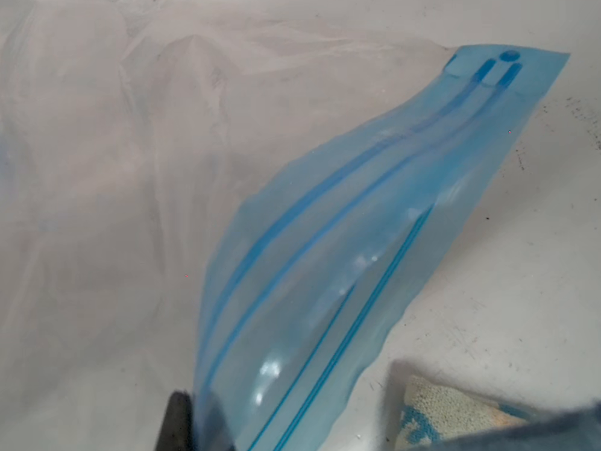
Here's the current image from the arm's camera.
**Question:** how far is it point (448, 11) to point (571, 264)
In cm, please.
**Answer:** That's roughly 21.8 cm.

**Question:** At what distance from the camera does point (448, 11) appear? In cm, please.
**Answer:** About 40.1 cm.

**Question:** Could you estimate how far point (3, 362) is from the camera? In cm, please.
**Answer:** It's 20.8 cm away.

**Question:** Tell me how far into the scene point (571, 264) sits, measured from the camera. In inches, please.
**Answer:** Somewhere near 14.0 in.

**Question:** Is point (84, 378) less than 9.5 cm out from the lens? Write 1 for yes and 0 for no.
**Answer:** 0

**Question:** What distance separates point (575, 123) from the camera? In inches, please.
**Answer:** Its depth is about 15.8 in.

